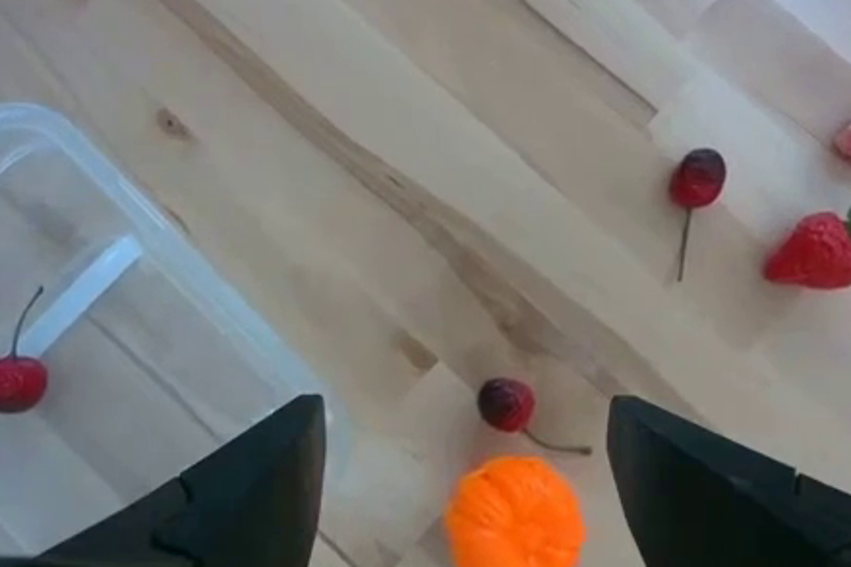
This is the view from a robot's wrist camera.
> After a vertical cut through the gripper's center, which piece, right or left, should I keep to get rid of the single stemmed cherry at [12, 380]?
right
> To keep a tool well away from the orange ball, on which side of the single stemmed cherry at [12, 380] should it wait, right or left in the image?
left
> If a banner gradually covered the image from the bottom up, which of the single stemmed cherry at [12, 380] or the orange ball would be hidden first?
the orange ball
